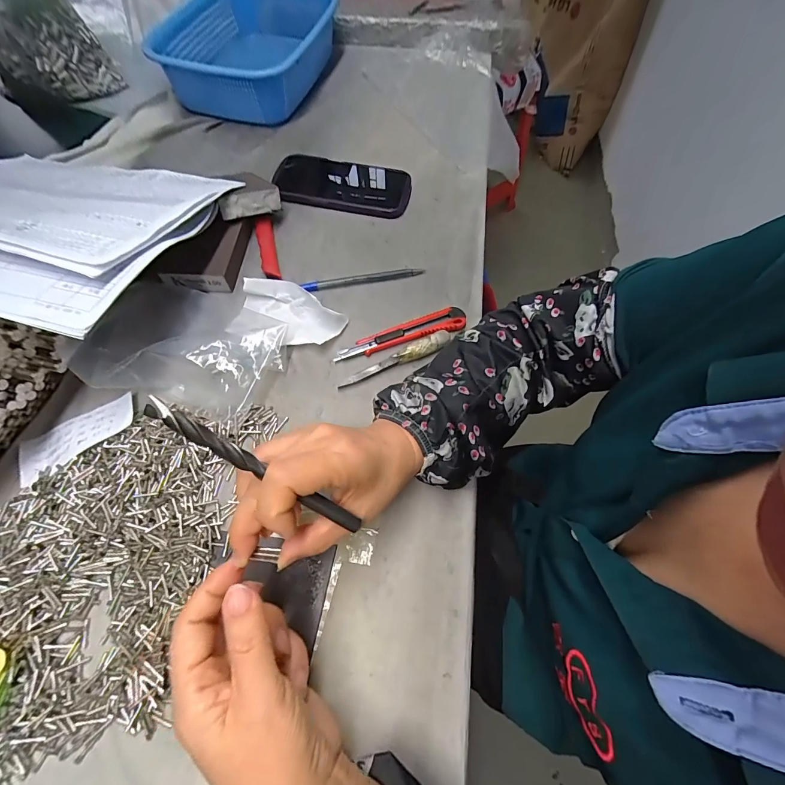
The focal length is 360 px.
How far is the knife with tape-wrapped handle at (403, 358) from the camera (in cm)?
34.3
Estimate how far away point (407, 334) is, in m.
0.353
